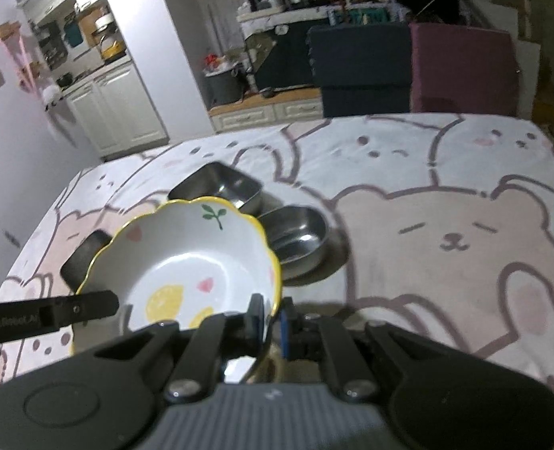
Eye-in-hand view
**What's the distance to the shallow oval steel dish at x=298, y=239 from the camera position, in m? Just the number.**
0.36

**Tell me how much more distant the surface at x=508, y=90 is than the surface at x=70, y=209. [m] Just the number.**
0.79

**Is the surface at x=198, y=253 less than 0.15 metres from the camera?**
no

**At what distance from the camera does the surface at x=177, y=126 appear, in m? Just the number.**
2.24

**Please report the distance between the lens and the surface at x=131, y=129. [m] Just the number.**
2.31

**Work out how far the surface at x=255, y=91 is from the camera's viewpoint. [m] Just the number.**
2.11

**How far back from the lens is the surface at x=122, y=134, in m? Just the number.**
2.37

